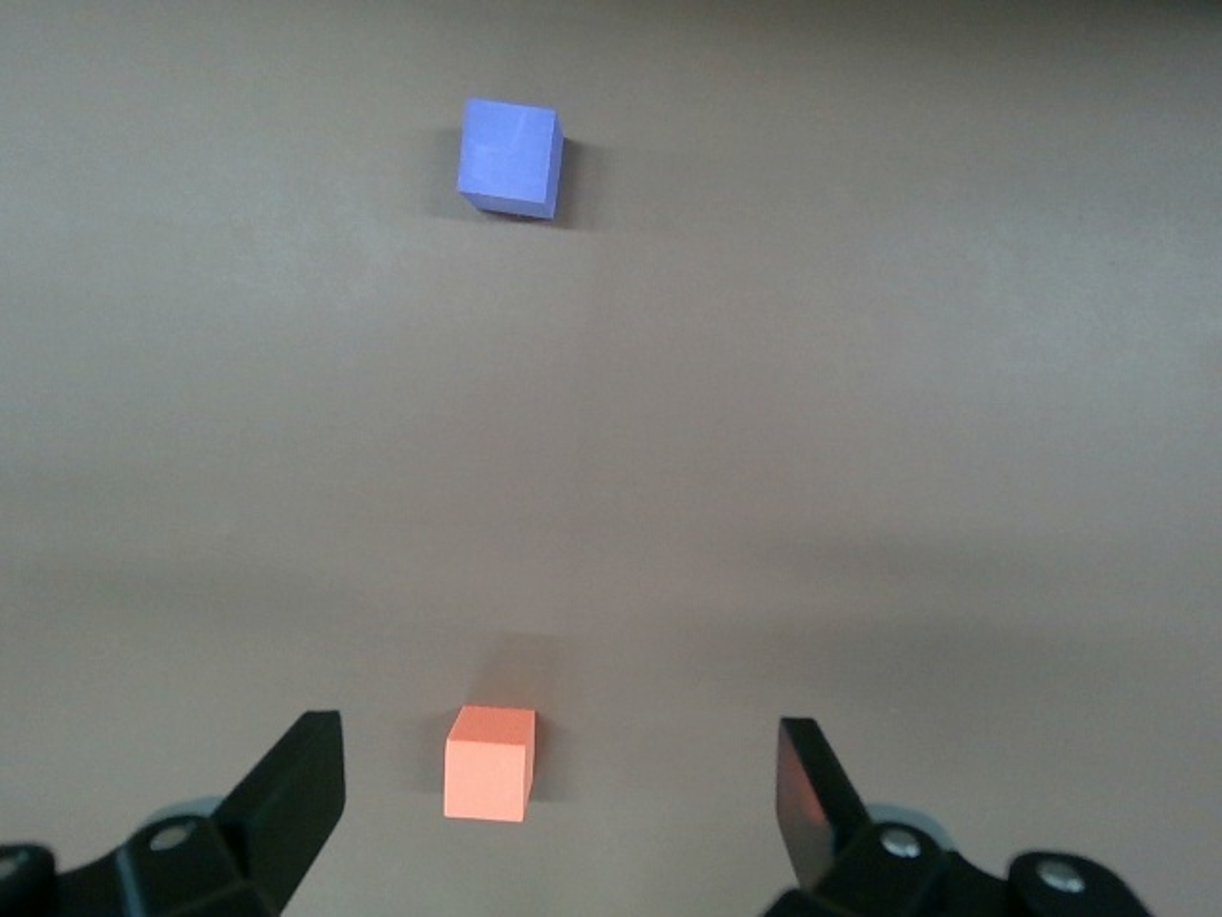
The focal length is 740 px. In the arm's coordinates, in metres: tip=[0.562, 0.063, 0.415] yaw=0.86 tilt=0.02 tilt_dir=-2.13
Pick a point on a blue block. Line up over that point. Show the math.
Blue block: pixel (510, 142)
Going straight down, the gripper lands at: (608, 474)
Error right in the picture ~ -0.059 m
Error up in the picture ~ 0.231 m
Picture right, in the arm's axes = (cos(yaw), sin(yaw)) = (cos(0.86), sin(0.86)) = (0.652, 0.758)
Picture up, in the arm's axes = (-sin(yaw), cos(yaw)) = (-0.758, 0.652)
Move = error right * picture right + error up * picture up = -0.059 * (0.652, 0.758) + 0.231 * (-0.758, 0.652) = (-0.214, 0.106) m
New position = tip + move = (0.562, 0.063) + (-0.214, 0.106) = (0.348, 0.169) m
Length of the move = sqrt((-0.214)**2 + 0.106**2) = 0.239 m
Lined up before the move (within 0.02 m)? 0.239 >= 0.02, so no
